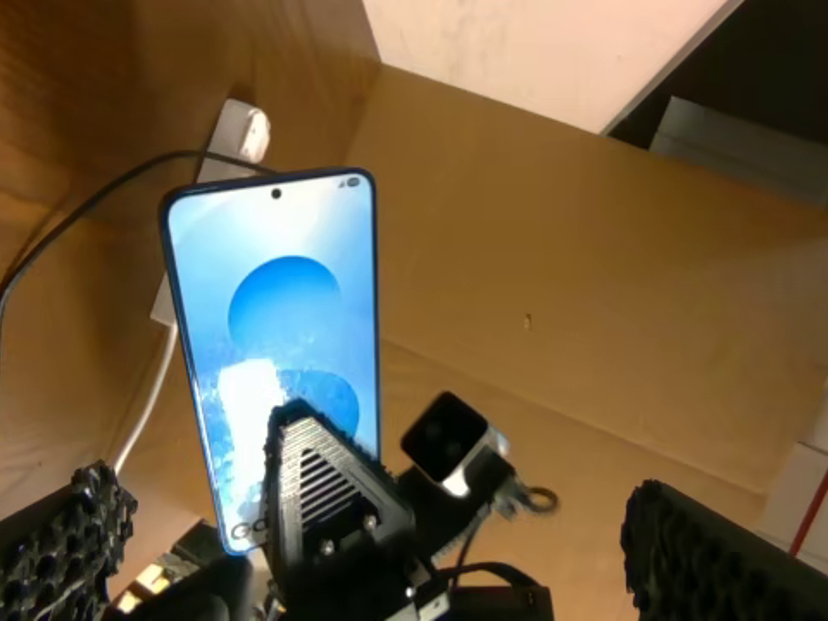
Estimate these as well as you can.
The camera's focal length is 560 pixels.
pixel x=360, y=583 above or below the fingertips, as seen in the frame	Below.
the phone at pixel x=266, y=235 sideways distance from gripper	3.7cm left.
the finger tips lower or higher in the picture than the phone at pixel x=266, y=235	Lower.
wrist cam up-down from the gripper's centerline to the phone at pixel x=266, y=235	1.2cm up.
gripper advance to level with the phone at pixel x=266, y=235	11.0cm.
